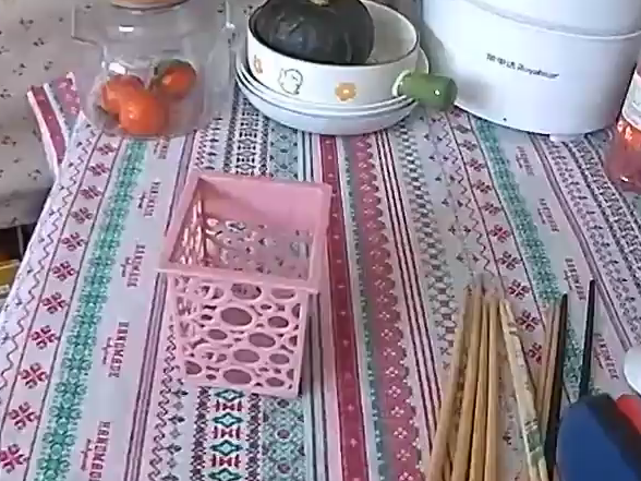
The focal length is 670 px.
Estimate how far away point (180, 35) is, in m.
0.53
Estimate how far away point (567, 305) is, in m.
0.42
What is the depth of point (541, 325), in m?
0.41
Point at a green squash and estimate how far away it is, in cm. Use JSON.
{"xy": [315, 21], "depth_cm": 52.6}
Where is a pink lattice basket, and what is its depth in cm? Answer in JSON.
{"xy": [242, 321], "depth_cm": 32.9}
